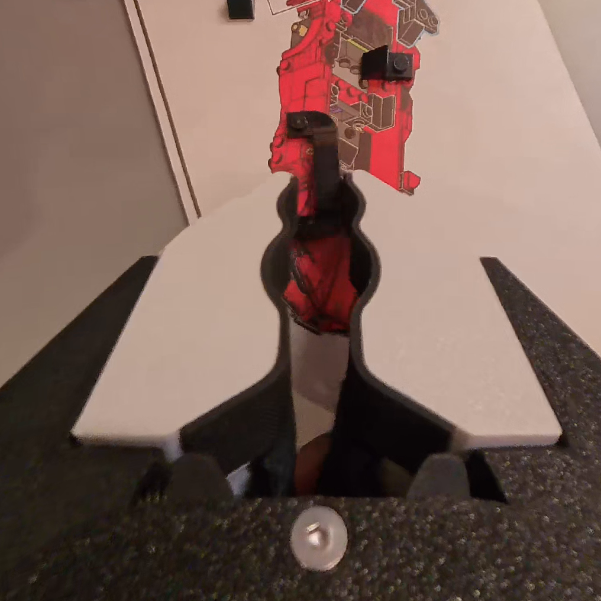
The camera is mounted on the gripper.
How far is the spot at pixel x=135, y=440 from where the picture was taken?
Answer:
about 6.9 centimetres
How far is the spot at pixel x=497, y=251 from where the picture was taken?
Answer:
about 13.9 centimetres
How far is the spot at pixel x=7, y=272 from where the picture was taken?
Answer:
about 16.0 centimetres
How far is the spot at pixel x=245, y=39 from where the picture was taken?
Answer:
about 14.4 centimetres
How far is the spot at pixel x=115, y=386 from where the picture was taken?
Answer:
about 7.5 centimetres
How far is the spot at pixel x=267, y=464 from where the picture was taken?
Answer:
about 15.1 centimetres
